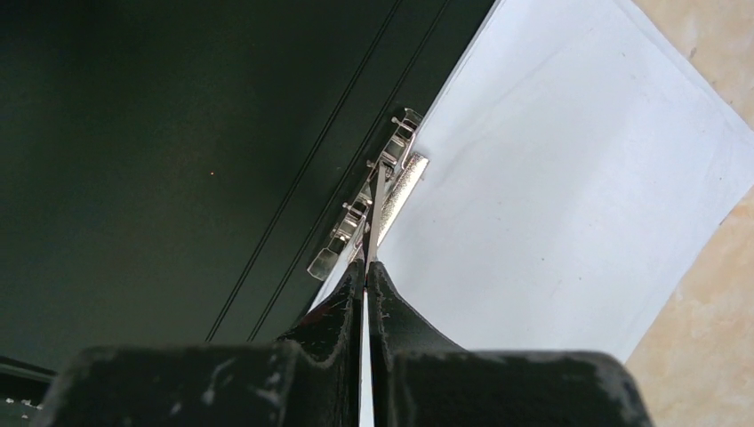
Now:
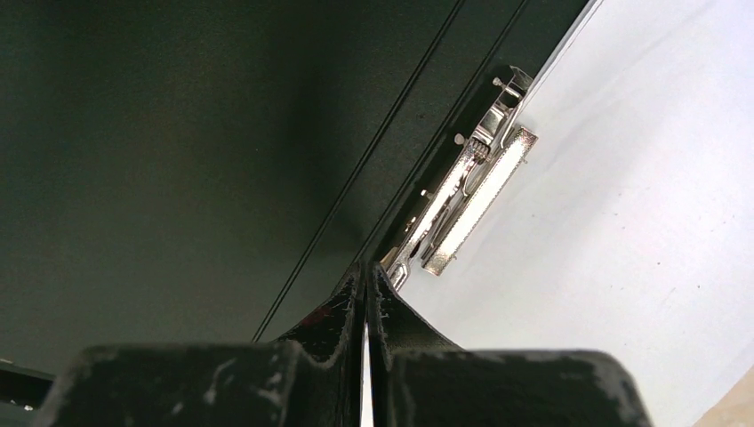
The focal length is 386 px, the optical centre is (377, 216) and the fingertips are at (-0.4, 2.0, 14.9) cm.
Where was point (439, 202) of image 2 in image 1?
[358, 212]
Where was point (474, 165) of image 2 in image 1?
[382, 182]
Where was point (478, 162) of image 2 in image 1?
[385, 180]
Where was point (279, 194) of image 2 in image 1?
[232, 206]
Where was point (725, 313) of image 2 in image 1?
[605, 301]
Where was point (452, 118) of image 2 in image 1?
[364, 147]
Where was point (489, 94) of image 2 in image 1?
[390, 129]
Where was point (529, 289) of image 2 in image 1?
[439, 282]
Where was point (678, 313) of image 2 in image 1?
[568, 302]
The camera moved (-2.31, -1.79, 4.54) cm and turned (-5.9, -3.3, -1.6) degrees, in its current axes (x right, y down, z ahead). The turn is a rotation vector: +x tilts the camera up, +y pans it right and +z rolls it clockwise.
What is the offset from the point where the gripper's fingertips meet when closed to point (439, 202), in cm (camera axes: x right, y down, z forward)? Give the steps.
In image 1: (358, 212)
Lens distortion: small
Without the rotation = (358, 212) rotated by (5.9, 3.3, 1.6) degrees = (381, 172)
Shift in x = 381 - 439 = -58 px
Pixels from centre = 381 - 377 = 4 px
Depth = (focal length * move right - pixels from centre * move ahead) / shift = (386 * (-2.31) - 4 * 4.54) / (-58) = (-891.66 - 18.16) / (-58) = -909.82 / (-58) = 15.7 cm
Right of the camera = (x - centre x) * depth / focal length = (439 - 377) * 15.7 / 386 = 2.5 cm
Down from the camera = (y - centre y) * depth / focal length = (202 - 216) * 15.7 / 386 = -0.6 cm
Offset = (right, down, depth) - fingertips = (2.5, -0.6, 15.7) - (-0.4, 2.0, 14.9) = (2.9, -2.6, 0.8) cm
Between the fingers? no
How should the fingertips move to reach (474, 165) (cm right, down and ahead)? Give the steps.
In image 1: (382, 182)
Lens distortion: small
Without the rotation = (382, 182) rotated by (5.9, 3.3, 1.6) degrees = (406, 142)
Shift in x = 406 - 474 = -68 px
Pixels from centre = 406 - 377 = 29 px
Depth = (focal length * move right - pixels from centre * move ahead) / shift = (386 * (-2.31) - 29 * 4.54) / (-68) = (-891.66 - 131.66) / (-68) = -1023.32 / (-68) = 15.0 cm
Right of the camera = (x - centre x) * depth / focal length = (474 - 377) * 15.0 / 386 = 3.8 cm
Down from the camera = (y - centre y) * depth / focal length = (165 - 216) * 15.0 / 386 = -2.0 cm
Offset = (right, down, depth) - fingertips = (3.8, -2.0, 15.0) - (-0.4, 2.0, 14.9) = (4.2, -4.0, 0.1) cm
Between the fingers? no
